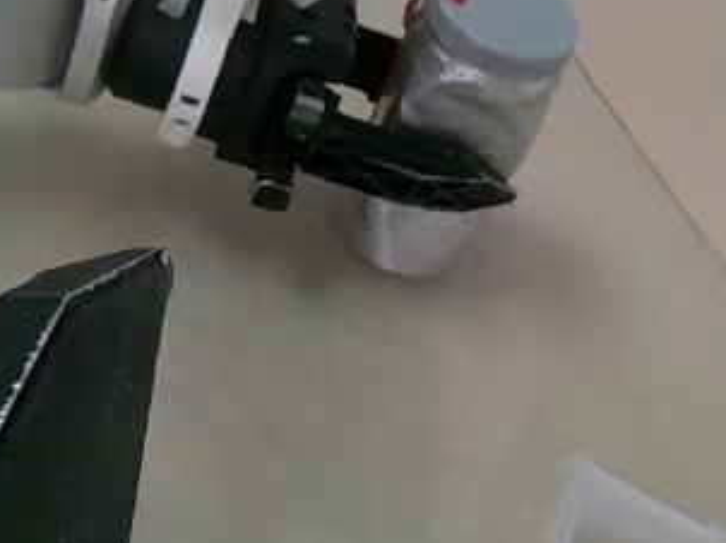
Operator: Is the jar @ (462,111) in excess of 20in from the lens?
Robot: no
Operator: Please compute the straight-line distance between point (335,75) and point (657,241). [inches] Roughly is fine.
Robot: 8
Operator: Point (356,323) — depth, in inches? Roughly is fine.
Robot: 13
Operator: How far does the camera sit from point (335,75), in inches? Roughly is fine.
Robot: 12
Operator: Is point (289,99) less than 20in away from where the picture was taken?
Robot: yes
Operator: Judging from the image, how far is the jar @ (462,111) from point (289,99), in inches? Roughly is fine.
Robot: 2
Operator: Which of point (135,258) and point (203,227) is the camera farther from?
Robot: point (203,227)
